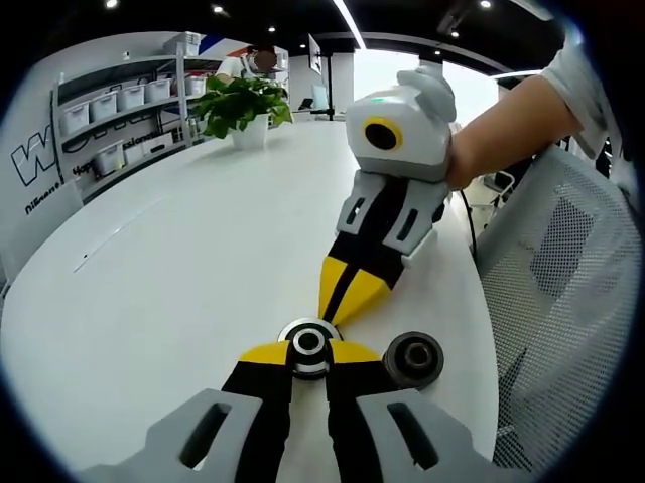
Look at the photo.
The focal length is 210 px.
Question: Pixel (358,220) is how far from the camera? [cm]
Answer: about 15.9 centimetres

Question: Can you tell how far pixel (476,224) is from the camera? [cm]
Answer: about 173.1 centimetres

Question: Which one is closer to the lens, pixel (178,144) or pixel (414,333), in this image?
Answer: pixel (414,333)

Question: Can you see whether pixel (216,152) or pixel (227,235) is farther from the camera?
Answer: pixel (216,152)

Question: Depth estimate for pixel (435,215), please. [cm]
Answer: about 14.1 centimetres

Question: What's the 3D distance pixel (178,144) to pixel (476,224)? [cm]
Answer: about 324.4 centimetres

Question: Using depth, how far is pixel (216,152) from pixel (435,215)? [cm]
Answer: about 85.0 centimetres

